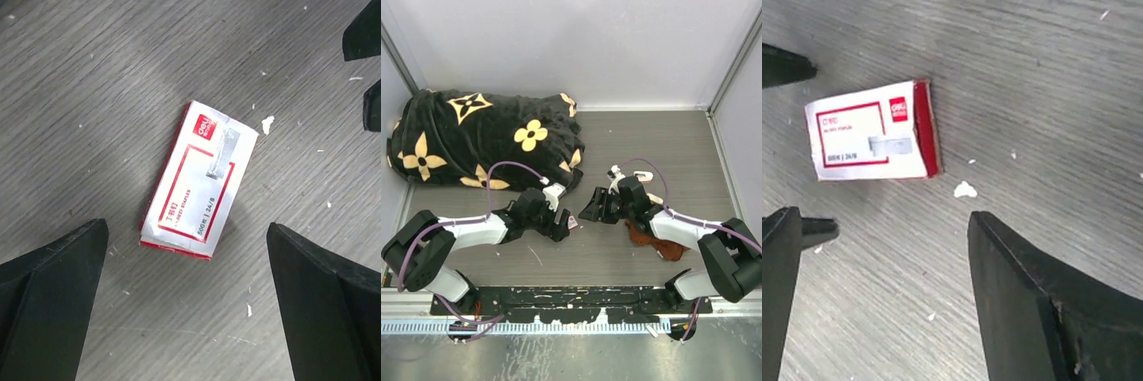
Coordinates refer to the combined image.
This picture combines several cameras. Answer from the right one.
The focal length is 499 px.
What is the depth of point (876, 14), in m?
0.22
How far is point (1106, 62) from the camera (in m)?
0.15
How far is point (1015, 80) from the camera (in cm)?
17.7
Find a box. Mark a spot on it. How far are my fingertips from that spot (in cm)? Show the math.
Where the fingertips would meet: pixel (883, 219), depth ~ 14.9 cm
Box: pixel (872, 135), depth ~ 21.4 cm
Ahead = object depth - fingertip depth = 21.4 - 14.9 = 6.5 cm
Right of the fingertips ~ -0.5 cm
Down from the fingertips ~ -2.8 cm
Distance = sqrt(ahead**2 + right**2 + down**2) = sqrt(6.5**2 + (-0.5)**2 + (-2.8)**2) = 7.1 cm
